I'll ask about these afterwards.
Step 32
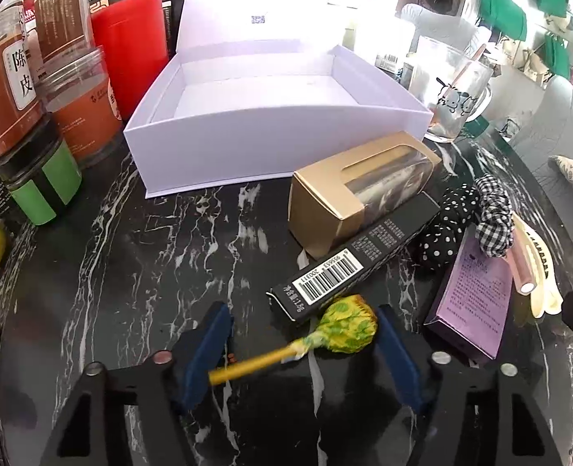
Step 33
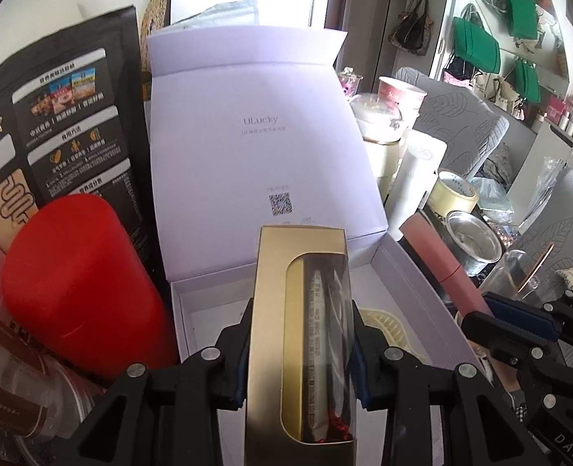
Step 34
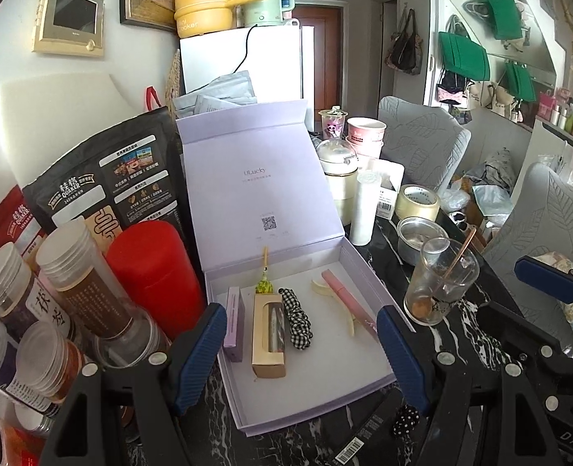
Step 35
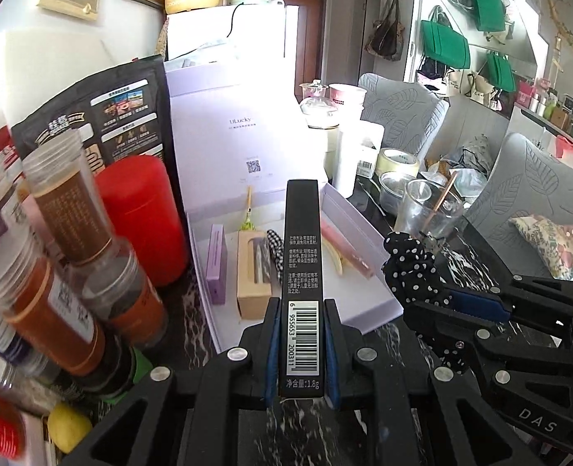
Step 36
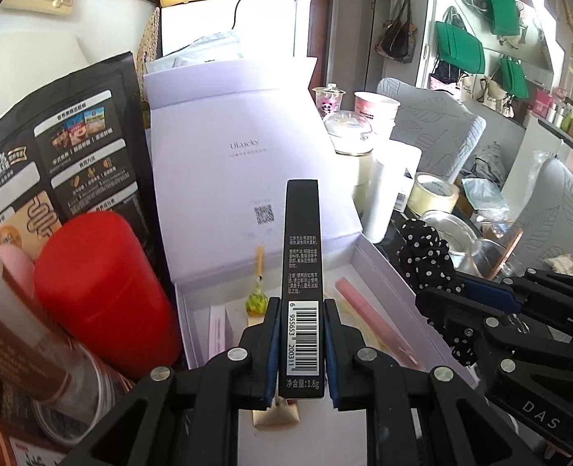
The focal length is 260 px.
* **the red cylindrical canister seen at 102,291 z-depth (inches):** 5.1
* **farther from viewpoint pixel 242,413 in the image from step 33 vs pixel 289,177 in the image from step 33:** pixel 289,177 in the image from step 33
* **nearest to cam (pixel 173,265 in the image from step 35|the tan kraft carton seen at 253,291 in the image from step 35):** tan kraft carton seen at 253,291 in the image from step 35
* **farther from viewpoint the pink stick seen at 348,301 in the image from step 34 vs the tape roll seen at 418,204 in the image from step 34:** tape roll
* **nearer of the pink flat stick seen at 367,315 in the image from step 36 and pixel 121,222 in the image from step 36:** pixel 121,222 in the image from step 36
